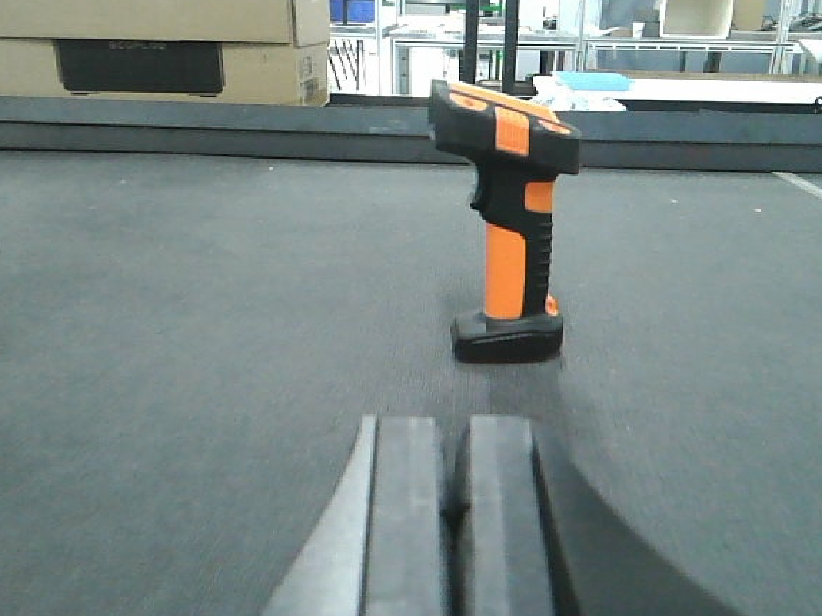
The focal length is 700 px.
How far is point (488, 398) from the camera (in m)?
0.444
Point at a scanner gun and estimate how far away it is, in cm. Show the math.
Position in the image: (509, 220)
Edge pixels: (503, 93), (503, 360)
Span in the image = 360 − 93 = 267 px
True span ≈ 17.8 cm
Depth = focal length × true span ÷ span in the image = 700 × 17.8 ÷ 267 = 46.7 cm
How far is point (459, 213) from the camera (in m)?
0.817
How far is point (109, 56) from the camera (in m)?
1.053
